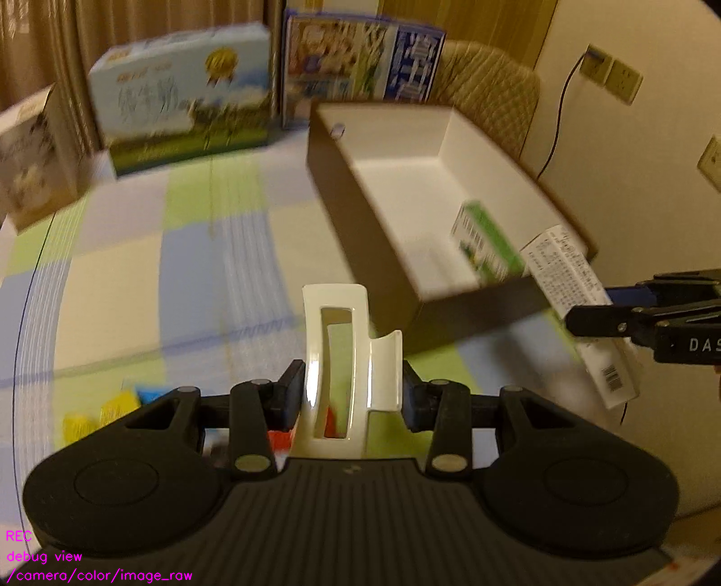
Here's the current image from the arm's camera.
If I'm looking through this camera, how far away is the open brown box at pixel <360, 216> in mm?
Around 317 mm
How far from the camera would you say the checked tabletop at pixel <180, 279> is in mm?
Around 351 mm
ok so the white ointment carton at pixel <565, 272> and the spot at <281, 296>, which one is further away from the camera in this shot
The spot at <281, 296>
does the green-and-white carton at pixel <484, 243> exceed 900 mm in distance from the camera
No
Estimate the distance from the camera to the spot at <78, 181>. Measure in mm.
Around 427 mm
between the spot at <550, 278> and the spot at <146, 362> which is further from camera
The spot at <146, 362>
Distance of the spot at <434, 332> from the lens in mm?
Around 292 mm
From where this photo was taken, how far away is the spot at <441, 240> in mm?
Around 445 mm
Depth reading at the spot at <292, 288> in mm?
Around 367 mm
